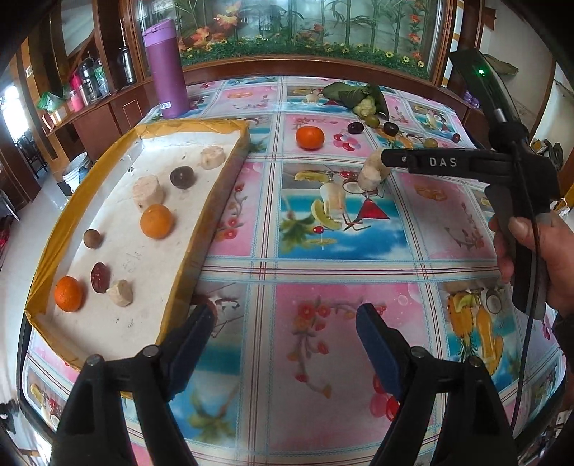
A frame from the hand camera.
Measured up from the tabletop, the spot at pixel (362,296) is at 0.000 m.
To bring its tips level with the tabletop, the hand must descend 0.025 m.
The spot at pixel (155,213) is 0.025 m above the tabletop.
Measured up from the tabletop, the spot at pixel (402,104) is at 0.018 m.
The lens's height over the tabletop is 0.154 m.
